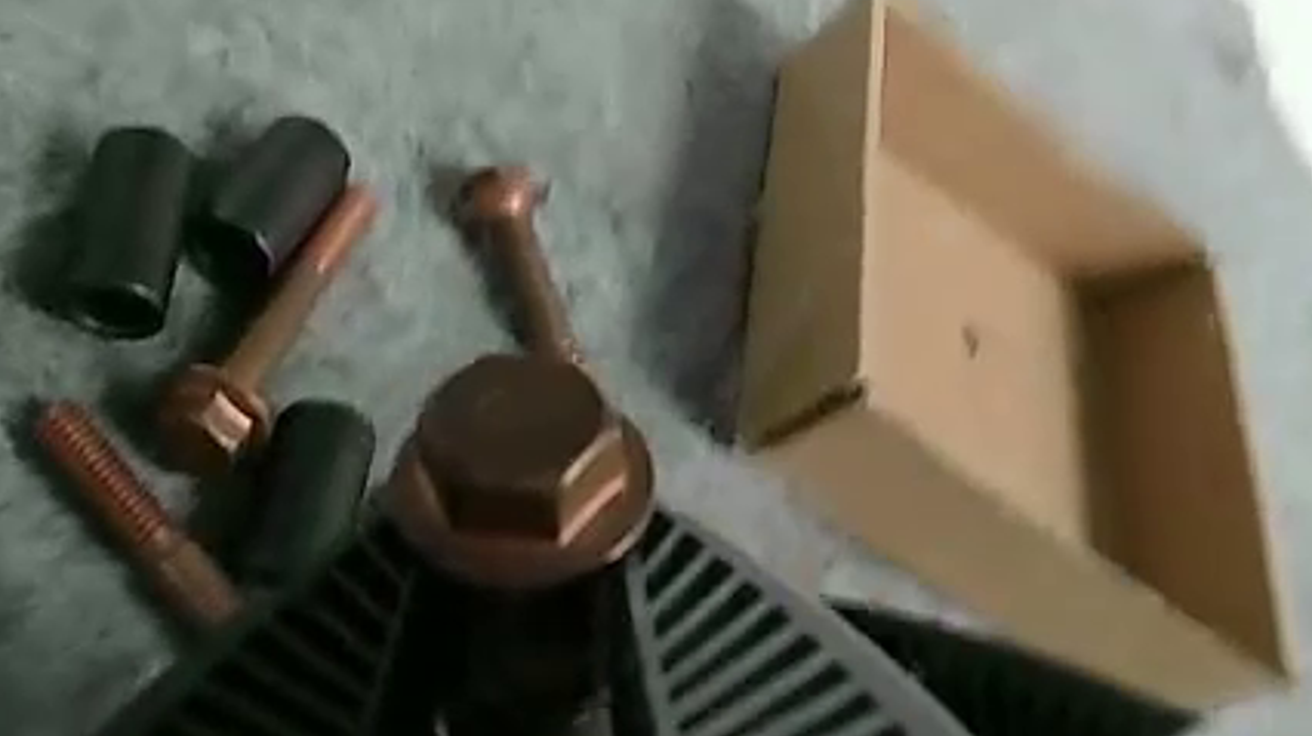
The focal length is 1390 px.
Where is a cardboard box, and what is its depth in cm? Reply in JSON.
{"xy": [993, 374], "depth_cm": 38.7}
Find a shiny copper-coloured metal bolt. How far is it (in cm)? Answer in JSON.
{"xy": [214, 408], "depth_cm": 21.5}
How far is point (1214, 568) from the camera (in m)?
0.362
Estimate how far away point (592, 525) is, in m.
0.115
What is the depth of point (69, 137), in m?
0.233
